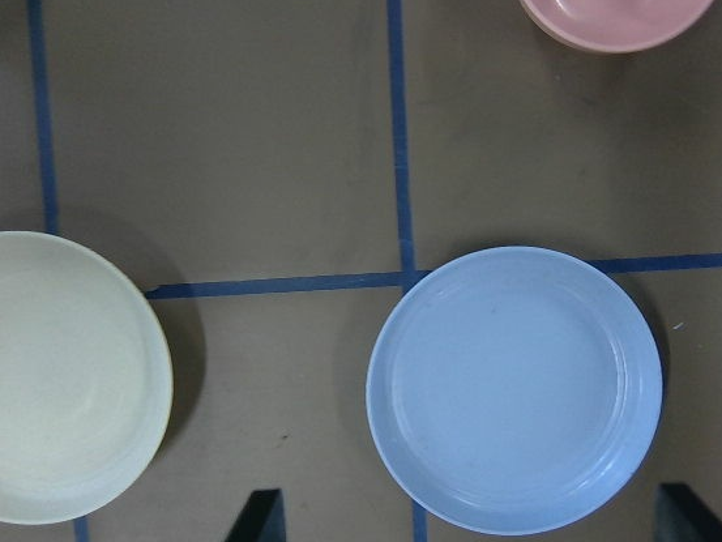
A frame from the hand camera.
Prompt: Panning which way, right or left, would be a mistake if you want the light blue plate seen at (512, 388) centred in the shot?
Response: left

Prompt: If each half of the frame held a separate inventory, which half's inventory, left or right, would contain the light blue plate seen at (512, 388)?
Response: right

